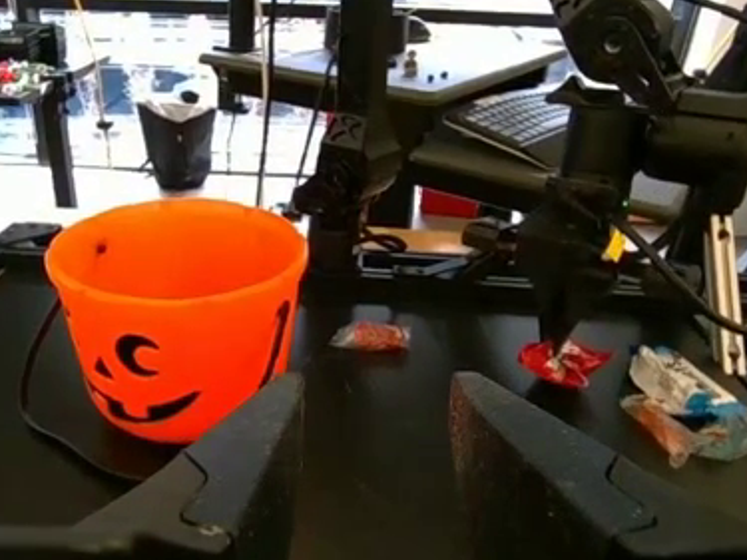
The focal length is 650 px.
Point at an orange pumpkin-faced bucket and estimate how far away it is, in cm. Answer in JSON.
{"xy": [178, 270], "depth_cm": 53.5}
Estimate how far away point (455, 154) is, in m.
0.908
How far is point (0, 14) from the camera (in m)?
3.333
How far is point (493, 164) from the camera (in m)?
0.880
